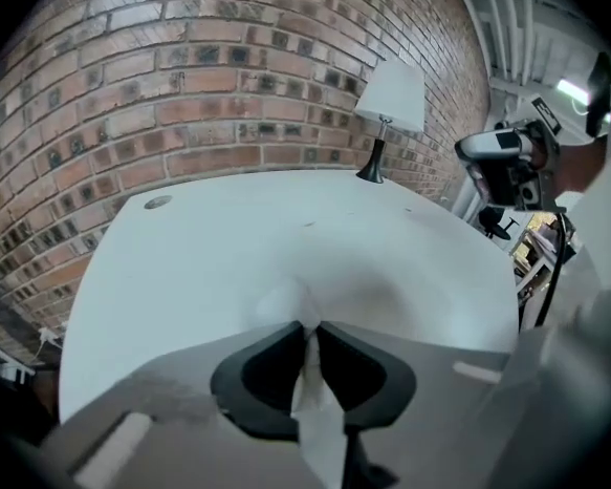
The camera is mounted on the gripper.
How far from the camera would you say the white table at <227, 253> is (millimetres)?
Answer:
168 mm
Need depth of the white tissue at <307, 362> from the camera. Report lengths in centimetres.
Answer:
9.8 cm
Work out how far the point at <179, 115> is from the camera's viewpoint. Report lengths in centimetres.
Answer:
22.9 cm
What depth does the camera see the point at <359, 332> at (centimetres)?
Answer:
8.8 cm
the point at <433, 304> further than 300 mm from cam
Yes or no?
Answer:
no
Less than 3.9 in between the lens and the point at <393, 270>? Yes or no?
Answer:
no
